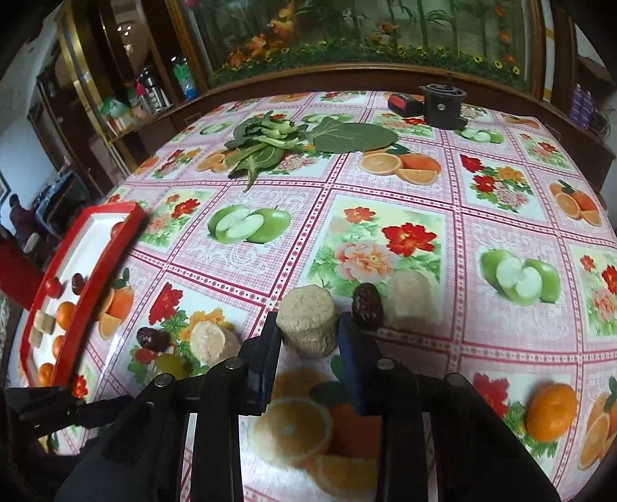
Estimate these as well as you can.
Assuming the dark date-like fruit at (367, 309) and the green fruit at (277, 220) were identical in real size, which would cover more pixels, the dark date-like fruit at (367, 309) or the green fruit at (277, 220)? The dark date-like fruit.
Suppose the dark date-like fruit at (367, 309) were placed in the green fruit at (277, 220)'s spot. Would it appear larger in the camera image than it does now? No.
